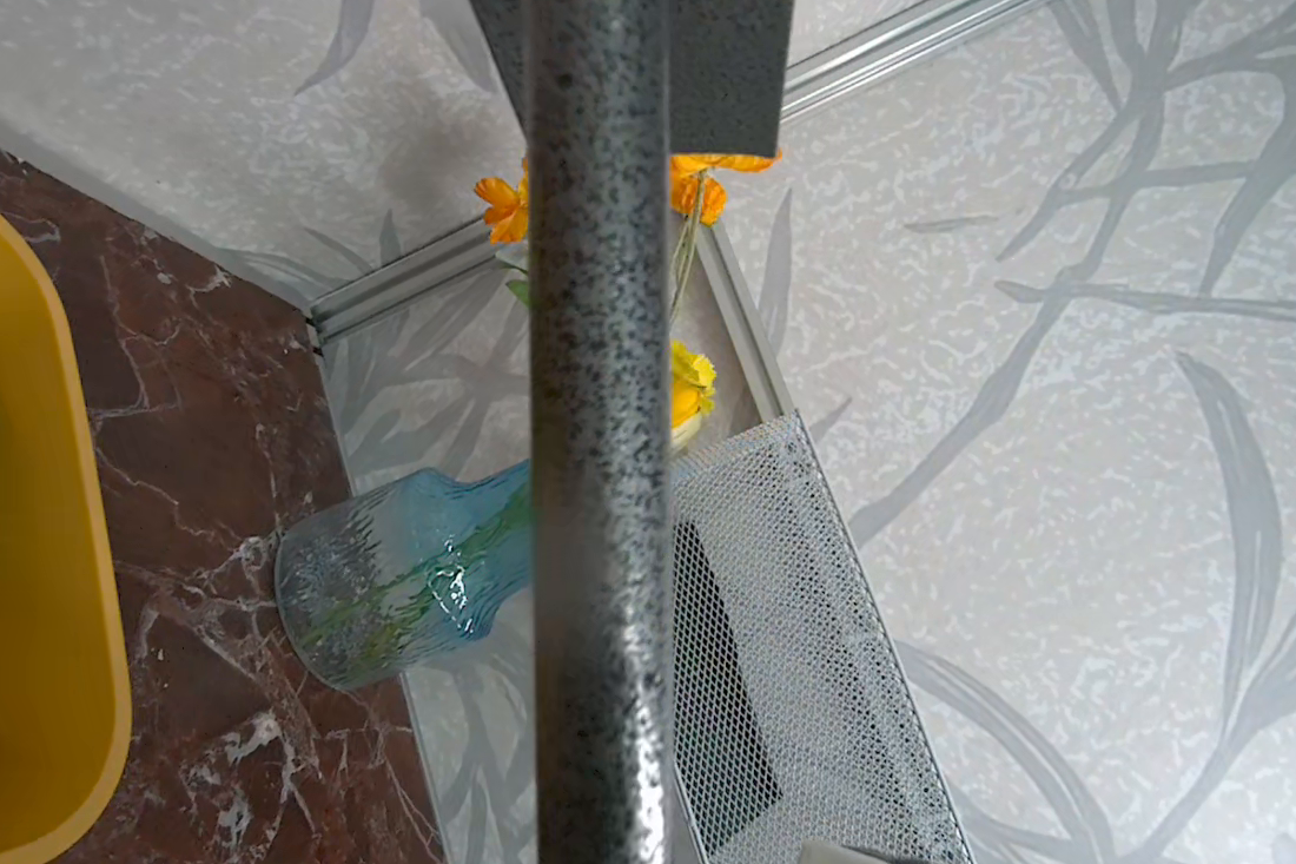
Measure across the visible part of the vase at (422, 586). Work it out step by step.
True span ≈ 11.5 cm
Edge pixels: (383, 487), (448, 650)
Apparent span = √((448 - 383)² + (650 - 487)²) = 175 px
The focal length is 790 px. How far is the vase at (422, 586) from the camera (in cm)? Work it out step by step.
Depth = focal length × true span / apparent span = 790 × 11.5 / 175 = 51.9 cm
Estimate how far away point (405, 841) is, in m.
0.591
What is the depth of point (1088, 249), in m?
0.671
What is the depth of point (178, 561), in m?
0.467
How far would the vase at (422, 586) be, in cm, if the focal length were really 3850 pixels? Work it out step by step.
Depth = focal length × true span / apparent span = 3850 × 11.5 / 175 = 253.0 cm
